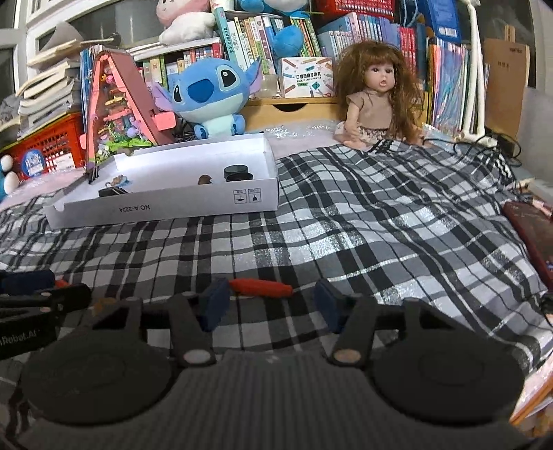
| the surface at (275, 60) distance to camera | 0.54 m |
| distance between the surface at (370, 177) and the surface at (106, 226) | 0.33 m |
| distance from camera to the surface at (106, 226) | 0.25 m |
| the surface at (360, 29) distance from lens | 0.48 m |
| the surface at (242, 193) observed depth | 0.25 m |
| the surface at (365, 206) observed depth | 0.27 m |
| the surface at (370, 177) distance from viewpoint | 0.32 m |
